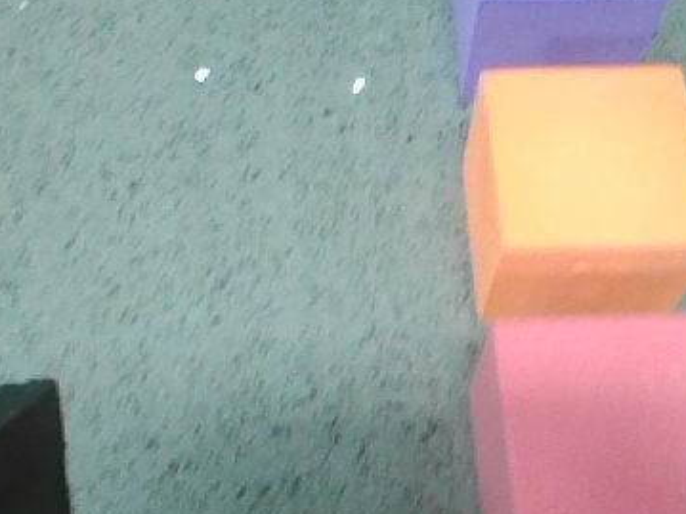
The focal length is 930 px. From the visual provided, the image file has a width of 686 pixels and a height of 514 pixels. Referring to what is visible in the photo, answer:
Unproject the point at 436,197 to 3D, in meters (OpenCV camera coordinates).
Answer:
(0.032, -0.020, 0.321)

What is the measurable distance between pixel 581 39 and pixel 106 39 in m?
0.173

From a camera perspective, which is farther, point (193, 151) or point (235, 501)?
point (193, 151)

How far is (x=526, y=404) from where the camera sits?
0.756ft

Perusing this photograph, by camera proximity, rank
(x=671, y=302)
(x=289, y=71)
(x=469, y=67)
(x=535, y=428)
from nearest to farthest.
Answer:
(x=535, y=428)
(x=671, y=302)
(x=469, y=67)
(x=289, y=71)

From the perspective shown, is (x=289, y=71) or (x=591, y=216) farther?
(x=289, y=71)

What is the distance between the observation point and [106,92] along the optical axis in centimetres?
34.2

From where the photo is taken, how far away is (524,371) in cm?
23.4

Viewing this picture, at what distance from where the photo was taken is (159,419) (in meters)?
0.291

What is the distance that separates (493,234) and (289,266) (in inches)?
3.10

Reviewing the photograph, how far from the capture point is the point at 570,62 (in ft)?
1.031

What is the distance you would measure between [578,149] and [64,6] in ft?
0.679

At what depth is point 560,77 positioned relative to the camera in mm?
271

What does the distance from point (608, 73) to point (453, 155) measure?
7.3 centimetres

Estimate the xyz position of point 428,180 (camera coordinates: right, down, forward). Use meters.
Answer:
(0.030, -0.027, 0.324)

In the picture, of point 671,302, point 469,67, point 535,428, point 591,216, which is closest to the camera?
point 535,428

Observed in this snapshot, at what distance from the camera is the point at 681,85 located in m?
0.269

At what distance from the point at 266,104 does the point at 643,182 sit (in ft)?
0.469

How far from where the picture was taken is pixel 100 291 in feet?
1.014

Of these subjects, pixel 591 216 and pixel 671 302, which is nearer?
pixel 591 216

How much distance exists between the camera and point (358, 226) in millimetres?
317

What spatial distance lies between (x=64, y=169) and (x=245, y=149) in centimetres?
6.1

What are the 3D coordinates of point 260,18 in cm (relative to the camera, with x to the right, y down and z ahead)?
(-3.1, -9.0, 35.5)
